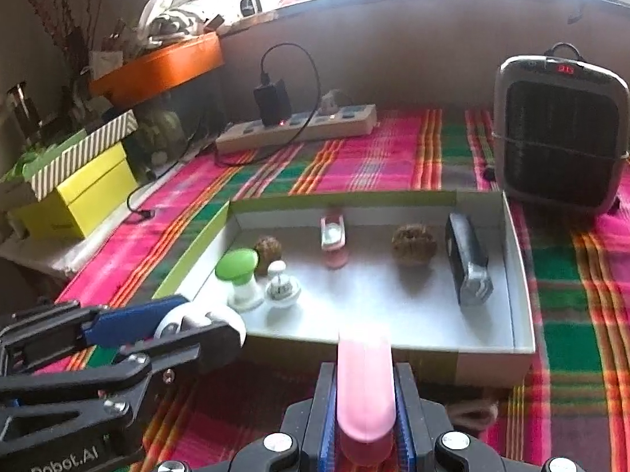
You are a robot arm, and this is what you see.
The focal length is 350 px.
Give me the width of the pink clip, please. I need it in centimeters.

1.8

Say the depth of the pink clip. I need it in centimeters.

10.3

